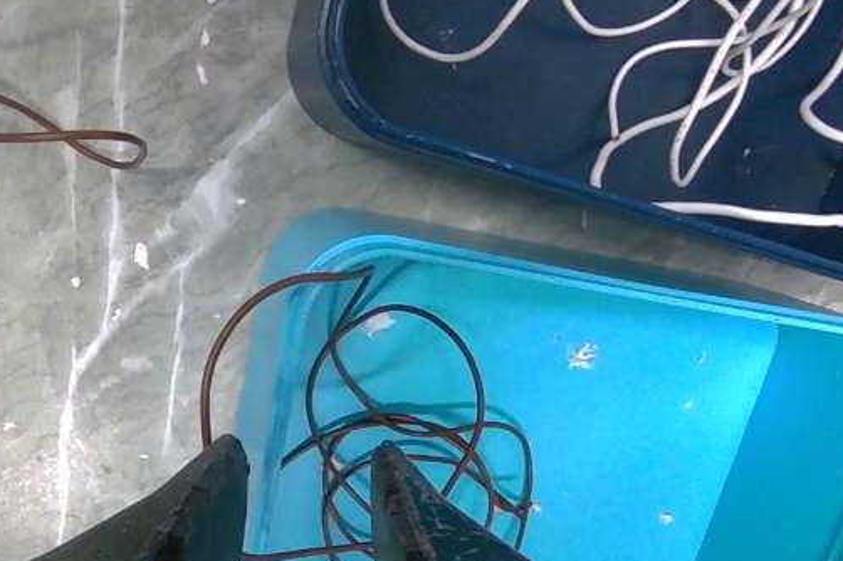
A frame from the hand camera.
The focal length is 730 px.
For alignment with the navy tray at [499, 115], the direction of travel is right.
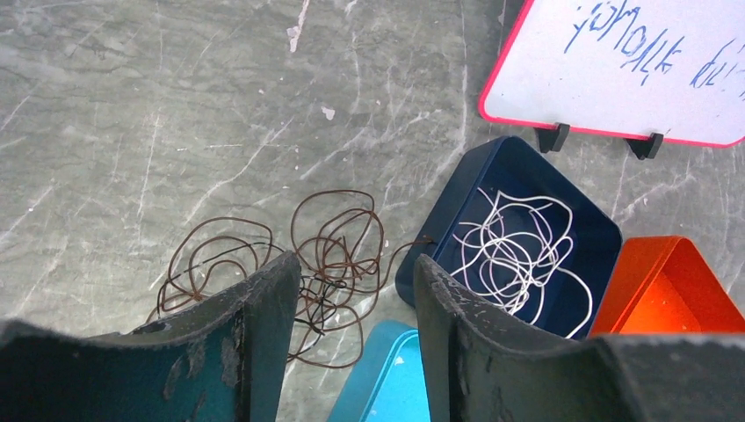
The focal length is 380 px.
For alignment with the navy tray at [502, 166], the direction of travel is right.
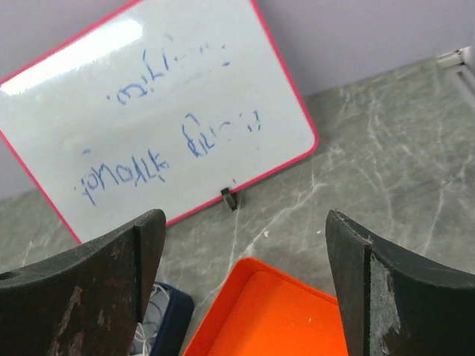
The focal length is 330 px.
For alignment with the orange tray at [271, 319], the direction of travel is right.
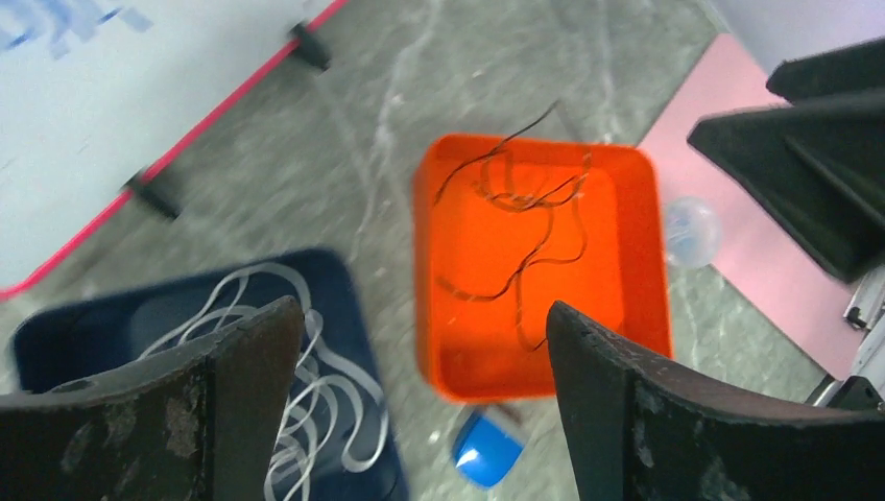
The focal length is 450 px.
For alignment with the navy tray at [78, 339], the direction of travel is left.
